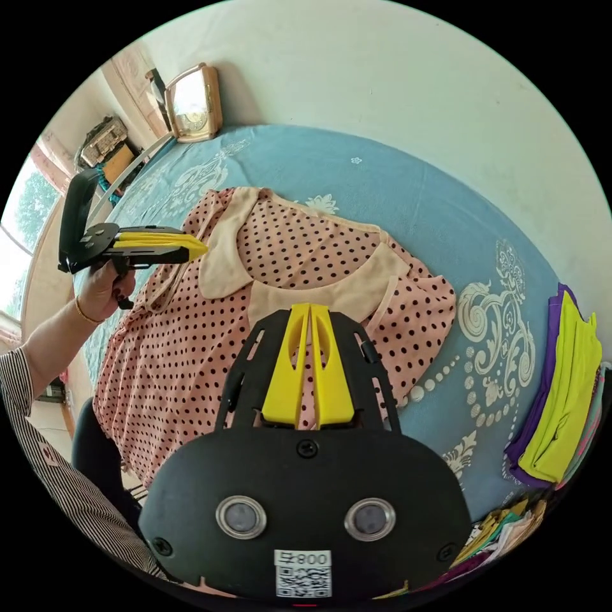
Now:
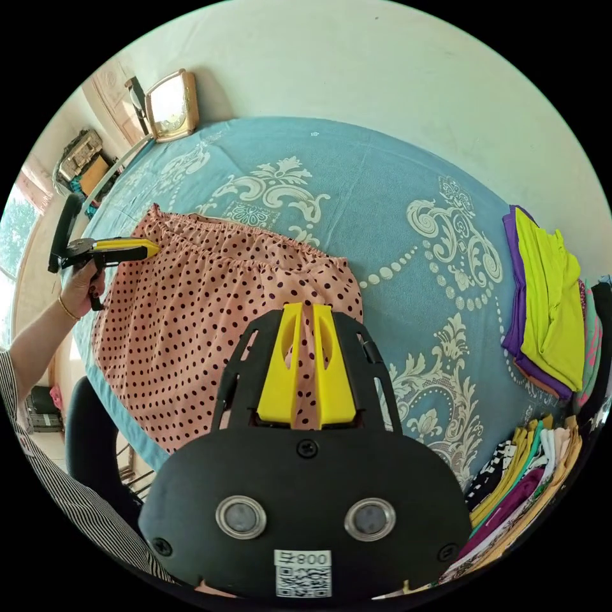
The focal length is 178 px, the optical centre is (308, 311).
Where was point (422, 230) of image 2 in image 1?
[470, 331]
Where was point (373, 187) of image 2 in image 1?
[426, 261]
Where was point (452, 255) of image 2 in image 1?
[492, 363]
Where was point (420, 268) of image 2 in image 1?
[455, 385]
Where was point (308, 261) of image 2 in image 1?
hidden
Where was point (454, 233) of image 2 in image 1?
[501, 331]
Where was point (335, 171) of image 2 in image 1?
[381, 227]
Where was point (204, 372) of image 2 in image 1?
hidden
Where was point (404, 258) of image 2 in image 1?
[441, 373]
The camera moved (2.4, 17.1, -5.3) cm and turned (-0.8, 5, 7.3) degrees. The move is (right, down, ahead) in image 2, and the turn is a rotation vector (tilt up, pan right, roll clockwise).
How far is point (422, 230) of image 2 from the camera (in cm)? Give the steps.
Match in image 1: (470, 331)
Lens distortion: too large to triangulate
Depth ≈ 31.6 cm
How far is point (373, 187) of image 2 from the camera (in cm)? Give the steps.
Match in image 1: (426, 261)
Lens distortion: too large to triangulate
Depth ≈ 34.9 cm
